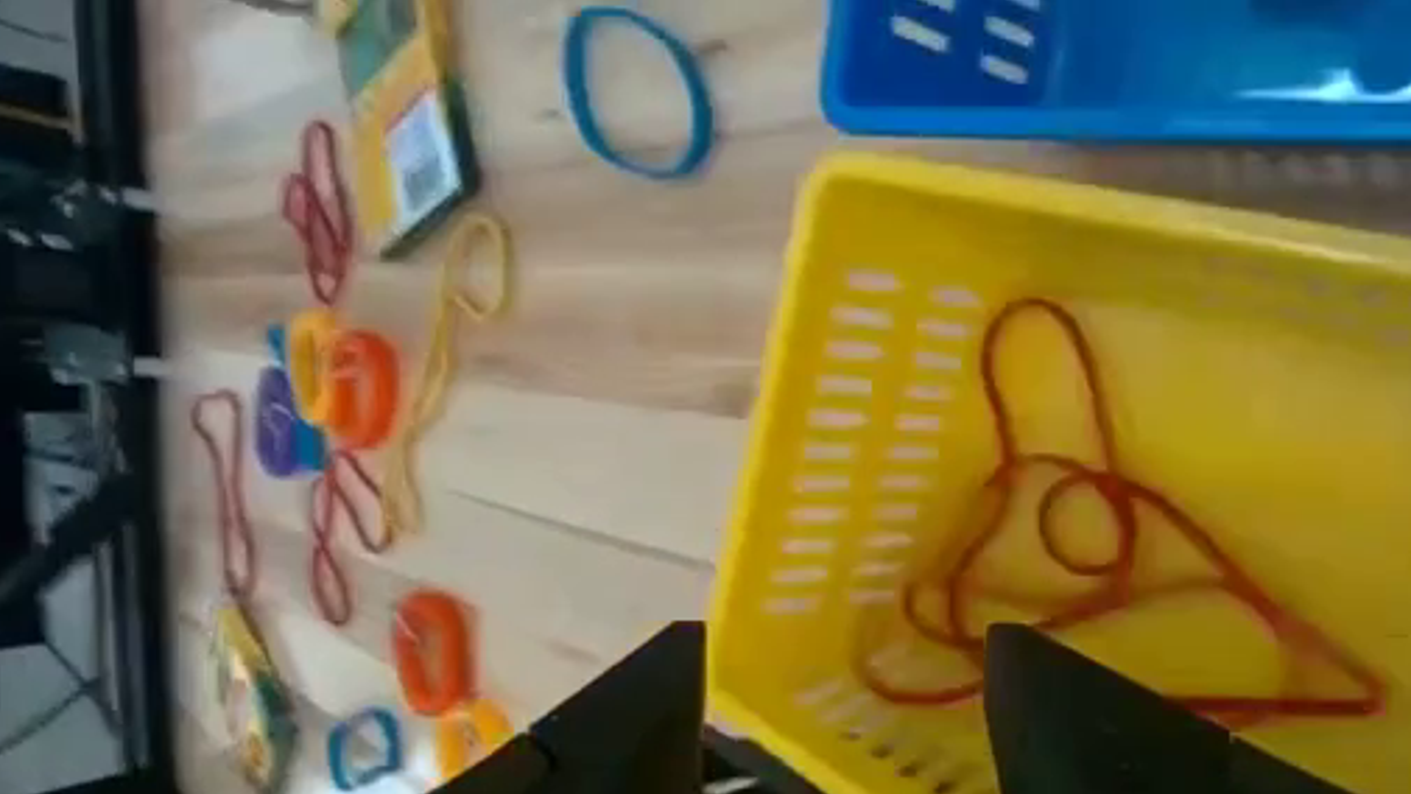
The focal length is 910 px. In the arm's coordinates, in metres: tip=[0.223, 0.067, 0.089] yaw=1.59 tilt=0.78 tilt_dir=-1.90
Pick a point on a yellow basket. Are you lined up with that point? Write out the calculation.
Yellow basket: pixel (1378, 390)
Going straight down, the gripper lands at: (1156, 550)
Error right in the image ≈ 0.036 m
Error up in the image ≈ 0.031 m
Image right, in the arm's axes = (cos(yaw), sin(yaw)) = (cos(1.59), sin(1.59)) = (-0.019, 1.000)
Image up, in the arm's axes = (-sin(yaw), cos(yaw)) = (-1.000, -0.019)
Move = error right × image right + error up × image up = 0.036 × (-0.019, 1.000) + 0.031 × (-1.000, -0.019) = (-0.032, 0.035) m
Target = tip + move = (0.223, 0.067) + (-0.032, 0.035) = (0.191, 0.102) m
Distance to move = √((-0.032)² + 0.035²) = 0.047 m
Lined up (within 0.02 m)? 0.047 ≥ 0.02, so no
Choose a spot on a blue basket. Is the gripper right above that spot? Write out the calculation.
Blue basket: pixel (1384, 68)
Going straight down, the gripper lands at: (1156, 550)
Error right in the image ≈ 0.033 m
Error up in the image ≈ 0.085 m
Image right, in the arm's axes = (cos(yaw), sin(yaw)) = (cos(1.59), sin(1.59)) = (-0.019, 1.000)
Image up, in the arm's axes = (-sin(yaw), cos(yaw)) = (-1.000, -0.019)
Move = error right × image right + error up × image up = 0.033 × (-0.019, 1.000) + 0.085 × (-1.000, -0.019) = (-0.086, 0.031) m
Target = tip + move = (0.223, 0.067) + (-0.086, 0.031) = (0.137, 0.098) m
Distance to move = √((-0.086)² + 0.031²) = 0.091 m
Lined up (within 0.02 m)? 0.091 ≥ 0.02, so no
